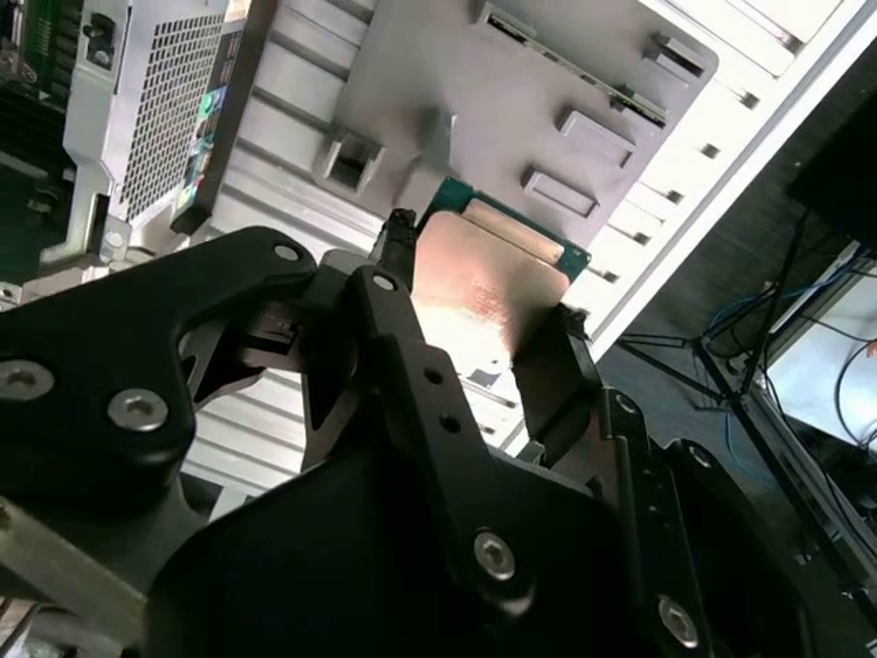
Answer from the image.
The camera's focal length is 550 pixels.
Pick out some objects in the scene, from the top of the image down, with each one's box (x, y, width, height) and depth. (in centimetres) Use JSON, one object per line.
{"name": "green circuit board", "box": [0, 0, 82, 111], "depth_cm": 34.4}
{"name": "perforated metal panel", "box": [122, 14, 101, 207], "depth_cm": 27.3}
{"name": "black monitor", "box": [788, 95, 89, 156], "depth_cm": 112.6}
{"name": "green circuit board", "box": [421, 177, 170, 104], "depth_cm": 13.4}
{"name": "black metal frame", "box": [0, 211, 814, 447], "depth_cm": 6.8}
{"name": "black metal frame", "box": [617, 212, 260, 417], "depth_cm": 113.5}

